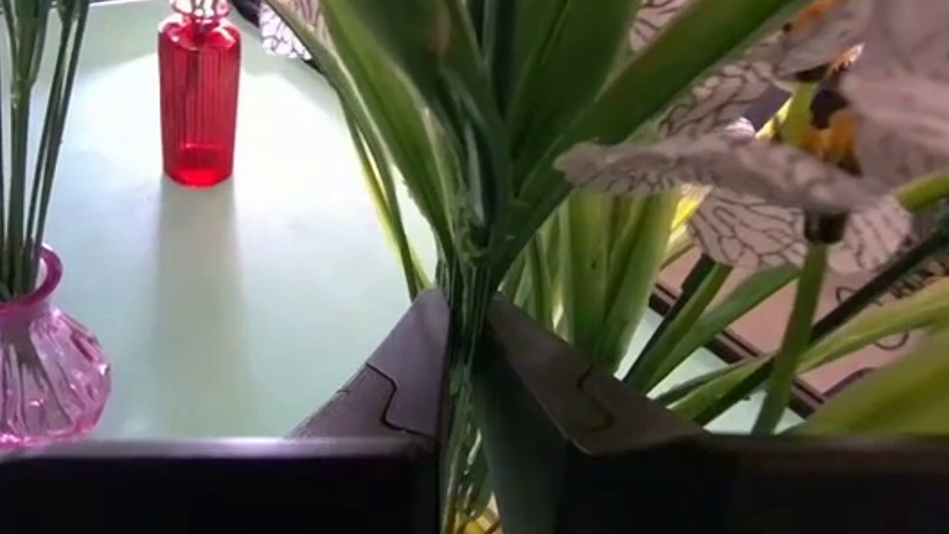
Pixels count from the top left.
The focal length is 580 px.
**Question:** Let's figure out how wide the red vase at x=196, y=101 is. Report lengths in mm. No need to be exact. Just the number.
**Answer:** 51

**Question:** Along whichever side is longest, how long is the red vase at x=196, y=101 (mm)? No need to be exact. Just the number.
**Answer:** 127

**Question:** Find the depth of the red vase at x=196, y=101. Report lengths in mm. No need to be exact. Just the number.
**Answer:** 399

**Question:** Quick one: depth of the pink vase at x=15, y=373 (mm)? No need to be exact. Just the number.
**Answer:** 249

